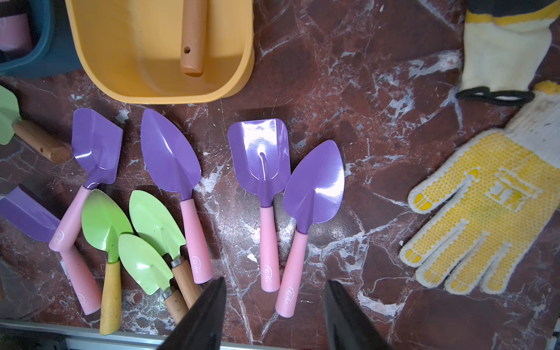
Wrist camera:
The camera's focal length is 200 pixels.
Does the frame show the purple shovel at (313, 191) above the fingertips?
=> Yes.
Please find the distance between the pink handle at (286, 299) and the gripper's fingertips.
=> Approx. 0.182 m.
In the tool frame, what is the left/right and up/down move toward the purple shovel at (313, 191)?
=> Right: 0.048 m, then down: 0.038 m.
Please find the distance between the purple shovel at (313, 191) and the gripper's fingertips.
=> Approx. 0.161 m.
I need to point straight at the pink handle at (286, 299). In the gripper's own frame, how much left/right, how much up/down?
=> Right: 0.015 m, then down: 0.154 m.
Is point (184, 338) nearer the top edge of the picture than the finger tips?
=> No.
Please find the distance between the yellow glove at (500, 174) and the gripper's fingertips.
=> Approx. 0.281 m.
